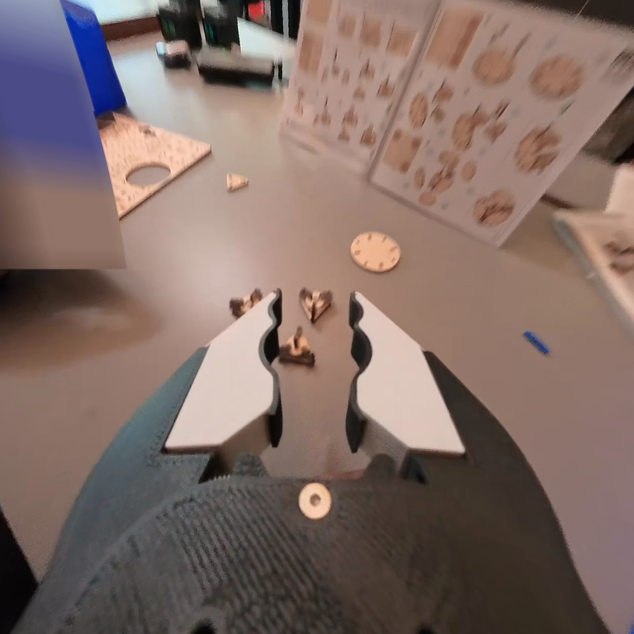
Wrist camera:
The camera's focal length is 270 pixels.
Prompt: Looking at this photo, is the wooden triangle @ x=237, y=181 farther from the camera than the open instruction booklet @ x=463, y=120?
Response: yes

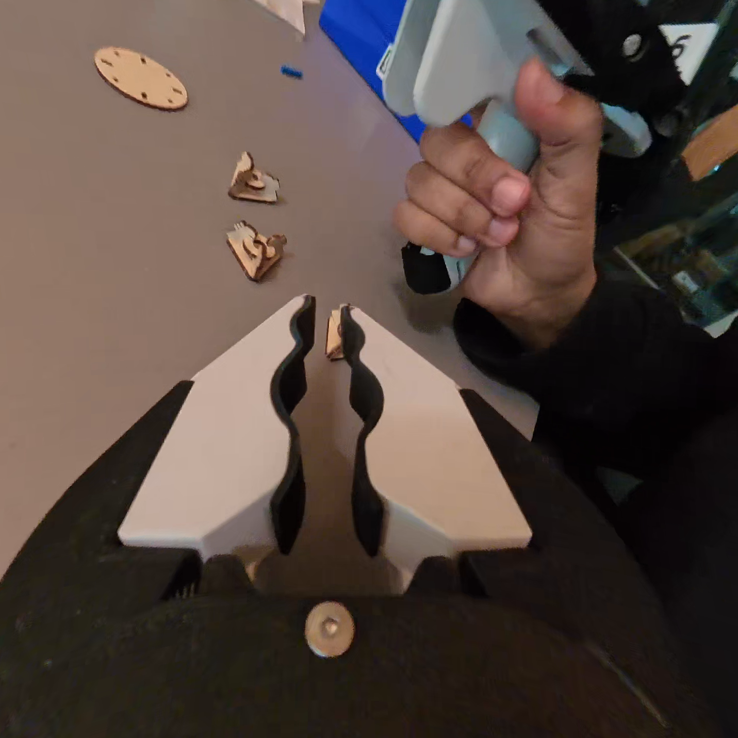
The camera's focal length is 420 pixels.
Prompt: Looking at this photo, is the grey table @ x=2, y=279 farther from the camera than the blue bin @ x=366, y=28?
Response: no

